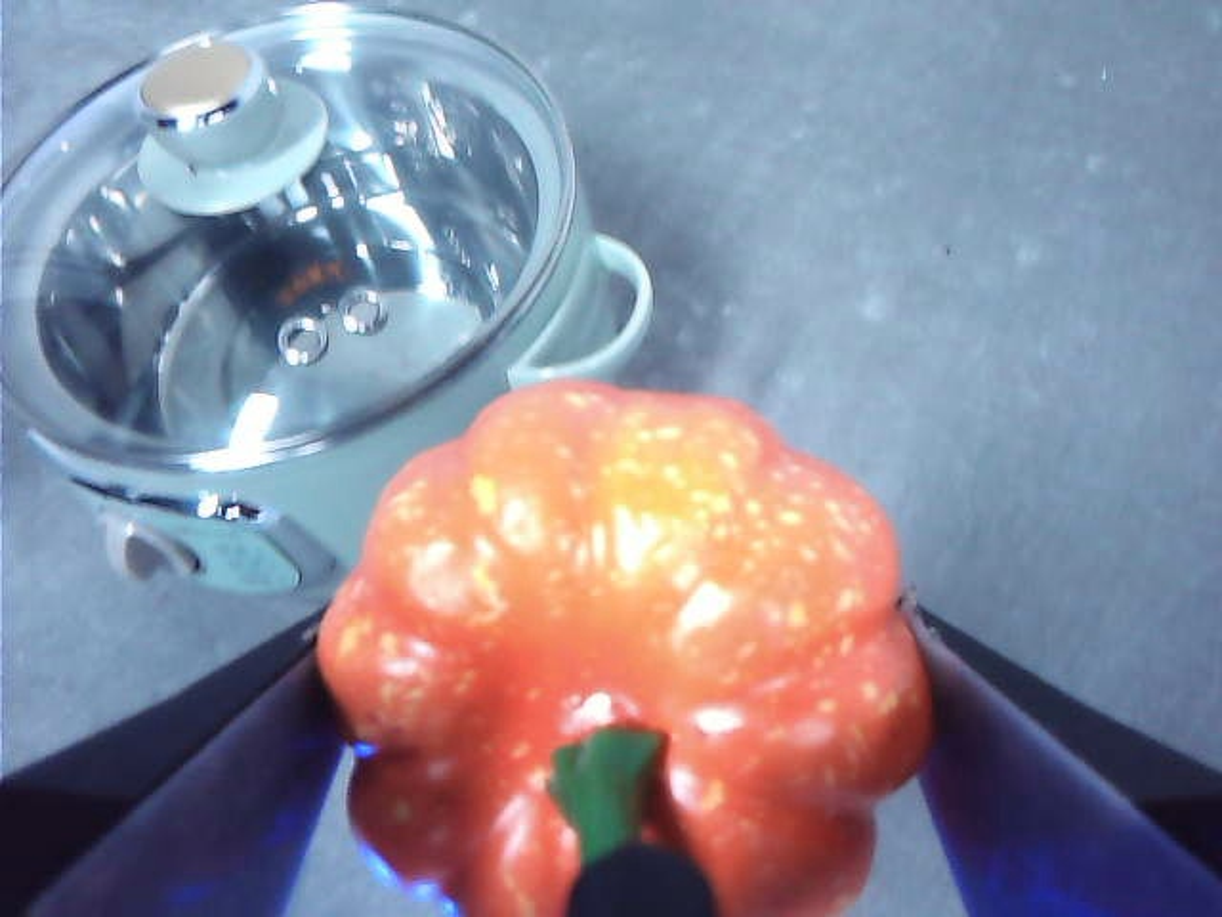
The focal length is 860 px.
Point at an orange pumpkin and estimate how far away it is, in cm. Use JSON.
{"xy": [631, 652], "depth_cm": 8.9}
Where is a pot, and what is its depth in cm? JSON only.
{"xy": [231, 497], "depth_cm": 29.6}
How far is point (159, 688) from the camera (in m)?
0.391
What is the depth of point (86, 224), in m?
0.385
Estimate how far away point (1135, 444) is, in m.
0.405
